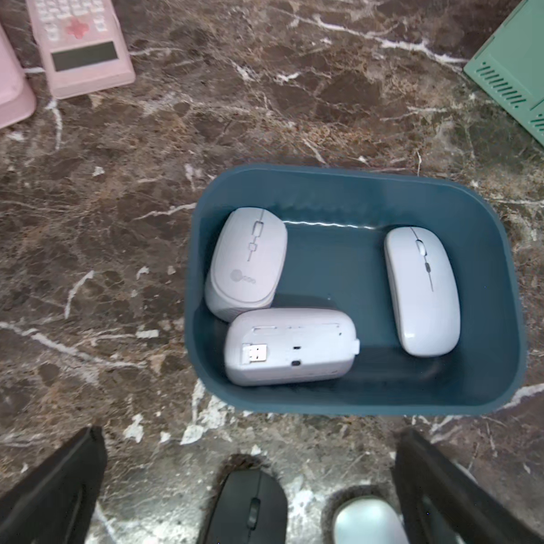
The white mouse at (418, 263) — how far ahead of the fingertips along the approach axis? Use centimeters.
The white mouse at (418, 263): 18.1 centimeters.

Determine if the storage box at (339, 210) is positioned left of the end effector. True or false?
false

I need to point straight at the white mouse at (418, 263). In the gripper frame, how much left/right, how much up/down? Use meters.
The gripper should go 0.152 meters to the right and 0.028 meters down.

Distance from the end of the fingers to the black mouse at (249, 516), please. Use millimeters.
It's 167 millimeters.

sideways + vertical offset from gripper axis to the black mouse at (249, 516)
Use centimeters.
The sideways and vertical offset from the gripper's axis to the black mouse at (249, 516) is 0.2 centimeters to the right and 15.7 centimeters down.

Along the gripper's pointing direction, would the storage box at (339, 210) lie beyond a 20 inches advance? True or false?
false

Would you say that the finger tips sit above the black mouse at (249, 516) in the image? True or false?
True.

